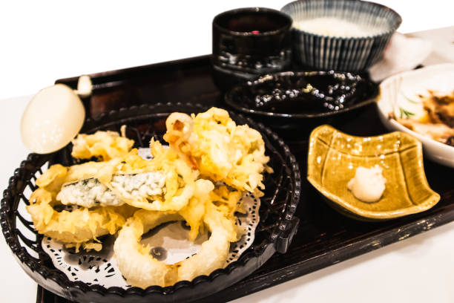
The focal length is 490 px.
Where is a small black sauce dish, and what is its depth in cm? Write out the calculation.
Pixel: (301, 97)
Edges: (225, 102), (378, 93)
Apparent span = √((378 - 225)² + (102 - 93)²) = 153 px
Physical span ≈ 14.8 cm
Depth = focal length · physical span / apparent span = 490 · 14.8 / 153 = 47.4 cm
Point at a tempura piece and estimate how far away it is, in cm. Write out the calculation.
Pixel: (183, 269)
Edges: (116, 260), (239, 233)
Apparent span = √((239 - 116)² + (260 - 233)²) = 126 px
Physical span ≈ 8.0 cm
Depth = focal length · physical span / apparent span = 490 · 8.0 / 126 = 31.1 cm
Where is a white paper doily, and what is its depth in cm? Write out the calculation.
Pixel: (157, 242)
Edges: (56, 267), (255, 226)
Apparent span = √((255 - 56)² + (267 - 226)²) = 203 px
Physical span ≈ 14.1 cm
Depth = focal length · physical span / apparent span = 490 · 14.1 / 203 = 34.0 cm
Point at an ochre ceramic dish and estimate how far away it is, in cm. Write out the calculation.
Pixel: (368, 154)
Edges: (308, 153), (439, 196)
Apparent span = √((439 - 308)² + (196 - 153)²) = 138 px
Physical span ≈ 11.5 cm
Depth = focal length · physical span / apparent span = 490 · 11.5 / 138 = 40.8 cm
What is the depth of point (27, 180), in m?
0.36
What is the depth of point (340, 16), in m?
0.59
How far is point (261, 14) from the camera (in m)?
0.52
